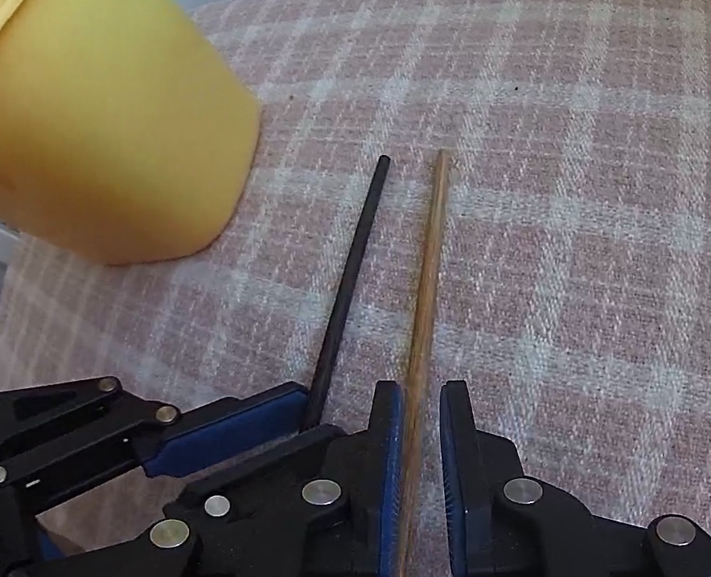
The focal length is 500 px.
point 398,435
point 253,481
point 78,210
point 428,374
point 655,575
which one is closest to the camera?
point 655,575

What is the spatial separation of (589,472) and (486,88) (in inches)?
5.50

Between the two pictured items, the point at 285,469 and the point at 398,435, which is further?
the point at 285,469

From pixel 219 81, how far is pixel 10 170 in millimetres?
96

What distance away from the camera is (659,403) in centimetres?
11.3

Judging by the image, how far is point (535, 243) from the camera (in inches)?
5.71

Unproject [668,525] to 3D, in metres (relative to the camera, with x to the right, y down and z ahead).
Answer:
(0.048, 0.039, 0.060)

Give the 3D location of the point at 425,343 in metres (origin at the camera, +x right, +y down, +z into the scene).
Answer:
(0.021, 0.017, 0.151)

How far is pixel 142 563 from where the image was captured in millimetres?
63

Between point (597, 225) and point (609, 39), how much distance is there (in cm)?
8.3

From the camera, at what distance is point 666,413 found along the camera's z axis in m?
0.11

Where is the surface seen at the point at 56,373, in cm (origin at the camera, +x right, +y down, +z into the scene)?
(-17.5, 5.0, 24.7)

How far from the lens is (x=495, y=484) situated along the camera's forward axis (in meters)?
0.08

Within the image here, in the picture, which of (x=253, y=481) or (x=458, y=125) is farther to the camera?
(x=458, y=125)

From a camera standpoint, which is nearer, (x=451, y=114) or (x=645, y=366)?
(x=645, y=366)

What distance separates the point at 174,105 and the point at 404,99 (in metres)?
0.09

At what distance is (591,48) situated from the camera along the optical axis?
15.8 cm

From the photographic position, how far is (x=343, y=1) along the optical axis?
236 mm

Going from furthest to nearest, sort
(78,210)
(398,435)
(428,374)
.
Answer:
1. (78,210)
2. (428,374)
3. (398,435)

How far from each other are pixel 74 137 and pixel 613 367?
0.18 metres

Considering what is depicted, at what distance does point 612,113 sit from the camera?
5.73 inches

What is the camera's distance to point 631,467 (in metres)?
0.11

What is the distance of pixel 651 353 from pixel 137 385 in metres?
0.20
